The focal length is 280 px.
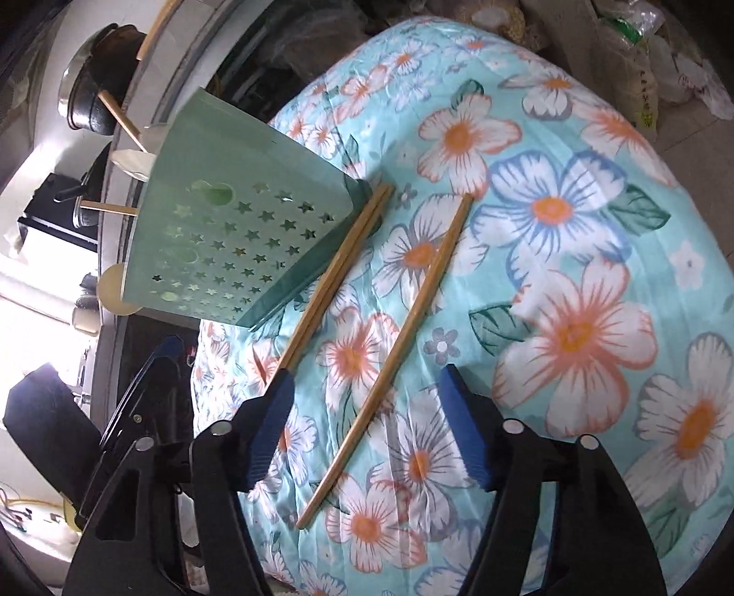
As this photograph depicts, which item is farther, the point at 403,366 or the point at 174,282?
the point at 174,282

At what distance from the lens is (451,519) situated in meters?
0.10

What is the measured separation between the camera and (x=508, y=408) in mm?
97

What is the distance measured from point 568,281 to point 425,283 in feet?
0.23

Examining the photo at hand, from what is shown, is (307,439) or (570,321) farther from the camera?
(307,439)

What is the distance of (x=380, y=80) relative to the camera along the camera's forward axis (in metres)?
0.20

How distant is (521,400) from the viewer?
94mm

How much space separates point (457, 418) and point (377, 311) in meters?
0.08

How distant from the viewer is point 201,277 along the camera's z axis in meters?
0.19

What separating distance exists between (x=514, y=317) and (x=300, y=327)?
0.14 m

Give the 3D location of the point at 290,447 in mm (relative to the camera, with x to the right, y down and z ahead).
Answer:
(-54, 106, 183)

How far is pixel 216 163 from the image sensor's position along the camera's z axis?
0.12m

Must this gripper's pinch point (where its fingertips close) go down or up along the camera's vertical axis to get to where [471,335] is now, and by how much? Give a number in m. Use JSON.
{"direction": "up", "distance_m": 0.022}

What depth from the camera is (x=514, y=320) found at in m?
0.10

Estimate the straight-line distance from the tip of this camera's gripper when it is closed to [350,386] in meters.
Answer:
0.04

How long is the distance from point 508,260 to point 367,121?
17.2 centimetres

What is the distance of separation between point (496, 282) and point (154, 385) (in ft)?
0.61

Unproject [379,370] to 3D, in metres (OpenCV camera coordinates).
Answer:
(0.008, 0.037, 0.150)

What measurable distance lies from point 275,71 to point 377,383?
863 millimetres

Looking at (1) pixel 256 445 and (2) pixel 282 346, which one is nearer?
(1) pixel 256 445

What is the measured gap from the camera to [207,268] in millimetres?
184

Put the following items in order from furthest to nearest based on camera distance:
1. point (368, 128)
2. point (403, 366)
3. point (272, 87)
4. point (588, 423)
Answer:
point (272, 87)
point (368, 128)
point (403, 366)
point (588, 423)

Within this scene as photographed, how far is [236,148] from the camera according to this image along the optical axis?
0.11m

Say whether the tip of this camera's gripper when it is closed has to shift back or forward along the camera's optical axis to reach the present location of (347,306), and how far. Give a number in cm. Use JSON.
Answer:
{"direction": "forward", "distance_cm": 4.8}

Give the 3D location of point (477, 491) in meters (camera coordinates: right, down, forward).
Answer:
(0.048, 0.080, 0.093)

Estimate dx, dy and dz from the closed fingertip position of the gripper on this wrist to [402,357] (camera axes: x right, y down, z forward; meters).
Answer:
(0.019, -0.009, 0.012)

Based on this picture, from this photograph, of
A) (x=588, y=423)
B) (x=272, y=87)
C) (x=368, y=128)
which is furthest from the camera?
(x=272, y=87)
